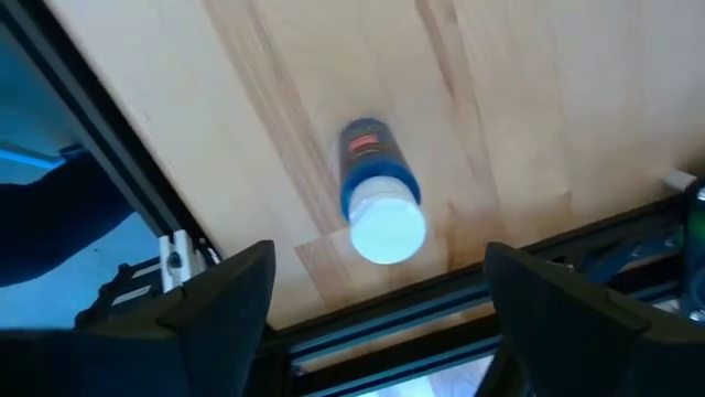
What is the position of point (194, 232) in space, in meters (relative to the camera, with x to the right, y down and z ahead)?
(-0.104, 0.024, 0.237)

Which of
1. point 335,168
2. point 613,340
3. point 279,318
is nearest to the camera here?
point 613,340

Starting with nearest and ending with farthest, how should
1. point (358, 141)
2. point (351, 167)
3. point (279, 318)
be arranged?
1. point (351, 167)
2. point (358, 141)
3. point (279, 318)

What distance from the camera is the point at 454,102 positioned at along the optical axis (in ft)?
0.672

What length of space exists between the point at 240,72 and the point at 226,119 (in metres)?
0.028

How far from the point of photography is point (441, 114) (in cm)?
20.7

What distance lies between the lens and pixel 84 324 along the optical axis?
0.362 meters

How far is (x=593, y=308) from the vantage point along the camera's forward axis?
66 millimetres

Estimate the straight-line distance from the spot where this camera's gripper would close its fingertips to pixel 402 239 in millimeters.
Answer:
18

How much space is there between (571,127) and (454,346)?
171mm

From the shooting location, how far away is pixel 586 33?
7.53 inches

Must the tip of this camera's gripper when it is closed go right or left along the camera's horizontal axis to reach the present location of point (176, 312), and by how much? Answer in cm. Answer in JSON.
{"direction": "left", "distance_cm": 4.1}

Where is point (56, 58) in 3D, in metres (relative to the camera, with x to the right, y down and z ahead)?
(-0.151, -0.070, 0.182)

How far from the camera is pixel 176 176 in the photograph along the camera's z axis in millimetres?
218

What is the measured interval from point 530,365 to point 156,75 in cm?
21.0

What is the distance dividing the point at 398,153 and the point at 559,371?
104 millimetres

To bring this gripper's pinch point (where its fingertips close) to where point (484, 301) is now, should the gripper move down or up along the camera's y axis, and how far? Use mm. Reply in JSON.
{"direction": "down", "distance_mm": 55}

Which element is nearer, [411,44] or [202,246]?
[411,44]

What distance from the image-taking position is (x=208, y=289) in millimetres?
72

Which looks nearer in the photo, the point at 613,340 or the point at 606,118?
the point at 613,340

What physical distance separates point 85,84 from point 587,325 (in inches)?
9.47

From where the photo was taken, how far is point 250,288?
0.085 meters

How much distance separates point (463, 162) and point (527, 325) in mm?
148

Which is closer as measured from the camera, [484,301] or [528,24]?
[528,24]

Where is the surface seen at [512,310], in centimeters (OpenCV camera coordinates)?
(4.2, 2.9, 9.2)

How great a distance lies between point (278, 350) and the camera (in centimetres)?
26.7

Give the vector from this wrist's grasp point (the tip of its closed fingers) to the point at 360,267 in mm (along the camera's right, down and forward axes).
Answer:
(-4, 32, 145)
